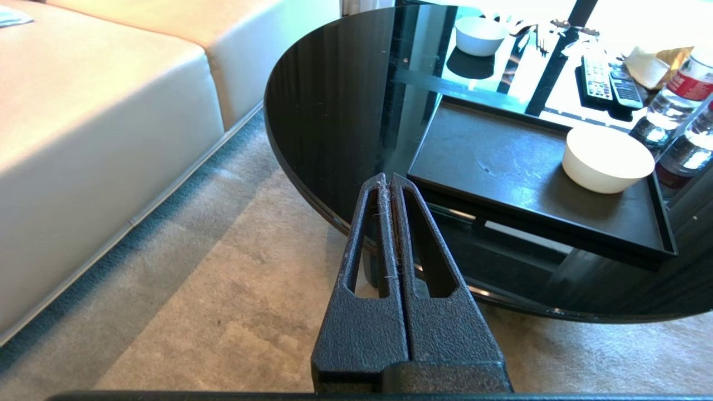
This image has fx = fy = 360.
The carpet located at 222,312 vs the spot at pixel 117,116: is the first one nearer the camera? no
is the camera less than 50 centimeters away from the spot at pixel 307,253 no
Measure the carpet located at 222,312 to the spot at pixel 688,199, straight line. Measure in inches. It comes to 35.5 inches.
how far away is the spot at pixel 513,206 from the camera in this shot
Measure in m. Roughly 0.490 meters.
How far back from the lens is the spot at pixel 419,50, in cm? Looks like 83.7 centimeters.
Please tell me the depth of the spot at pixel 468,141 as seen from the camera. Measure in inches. 23.7 inches.
